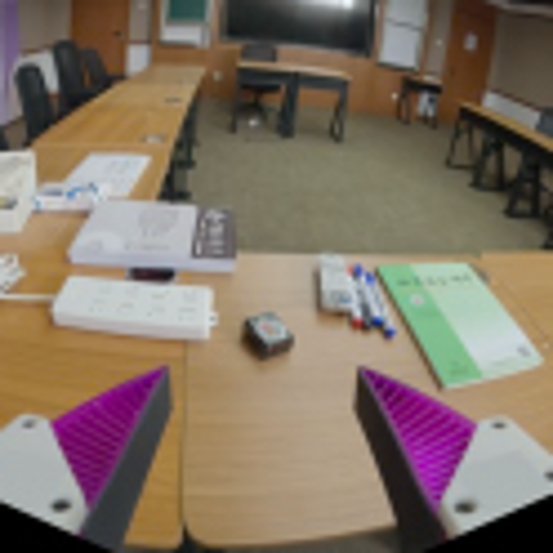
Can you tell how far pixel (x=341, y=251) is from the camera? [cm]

about 220 cm

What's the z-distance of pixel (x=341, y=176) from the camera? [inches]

about 126 in

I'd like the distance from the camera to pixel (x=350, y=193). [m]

about 2.90 m

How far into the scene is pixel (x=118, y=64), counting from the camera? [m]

about 4.83 m

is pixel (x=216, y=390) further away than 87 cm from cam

no

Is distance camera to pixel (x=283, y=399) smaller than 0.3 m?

no

